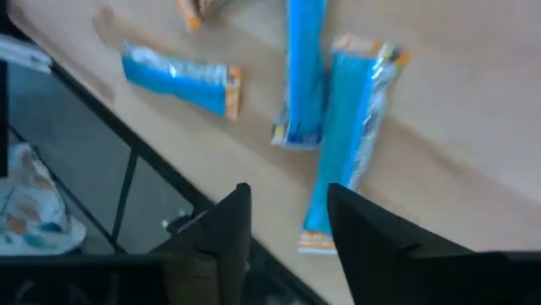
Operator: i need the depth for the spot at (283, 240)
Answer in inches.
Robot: 8.6
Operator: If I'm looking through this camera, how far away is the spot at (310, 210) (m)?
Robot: 0.177
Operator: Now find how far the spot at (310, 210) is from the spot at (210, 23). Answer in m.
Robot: 0.157
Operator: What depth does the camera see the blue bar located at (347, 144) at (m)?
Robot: 0.155
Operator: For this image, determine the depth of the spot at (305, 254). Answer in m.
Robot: 0.212
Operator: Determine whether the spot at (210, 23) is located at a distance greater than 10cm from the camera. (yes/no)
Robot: yes
